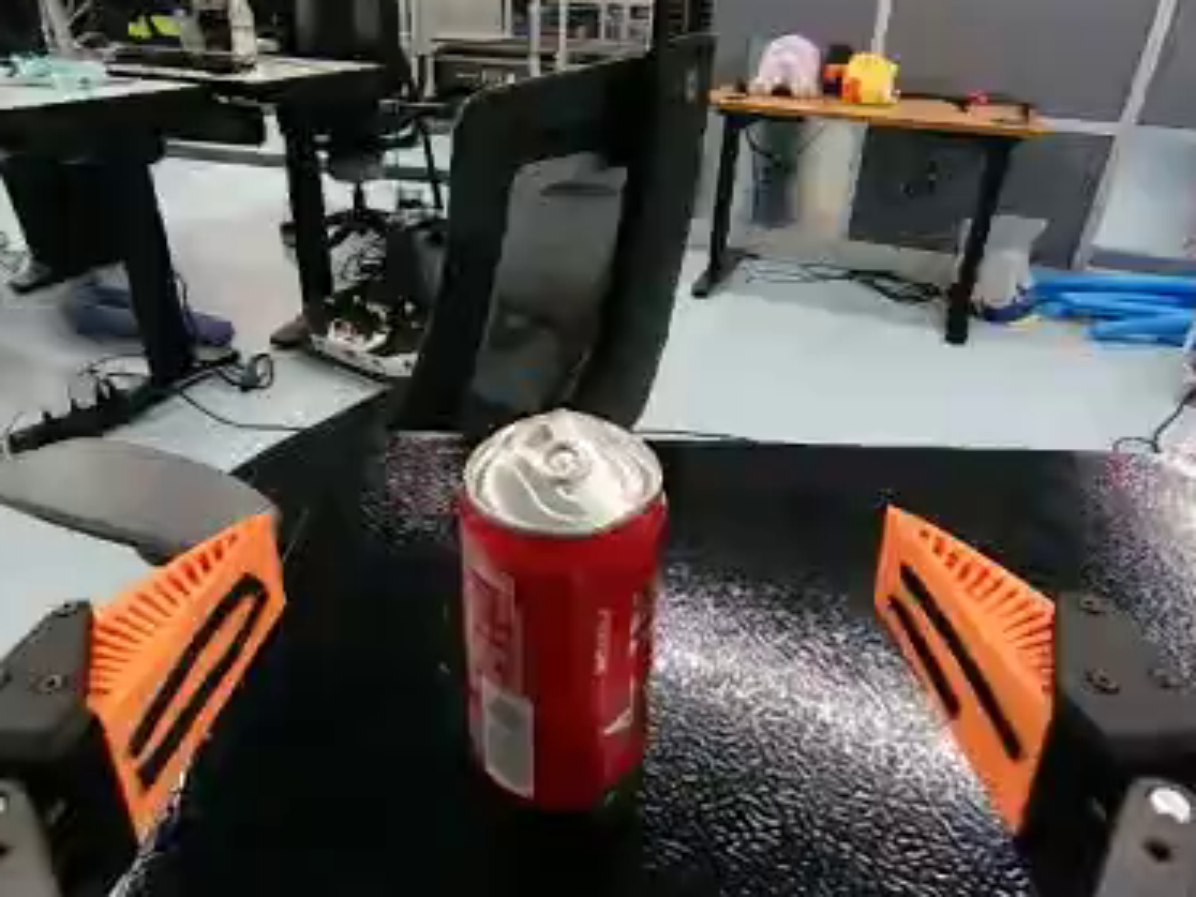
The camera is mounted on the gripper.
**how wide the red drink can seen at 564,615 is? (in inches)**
Probably around 2.0 inches.

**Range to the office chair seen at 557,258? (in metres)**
It's about 0.523 metres away.

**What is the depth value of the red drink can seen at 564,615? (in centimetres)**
Depth: 19.2 centimetres.

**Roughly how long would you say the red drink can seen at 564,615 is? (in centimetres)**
Around 11.9 centimetres long.

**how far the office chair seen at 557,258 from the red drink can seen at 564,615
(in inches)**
The distance is about 14.1 inches.

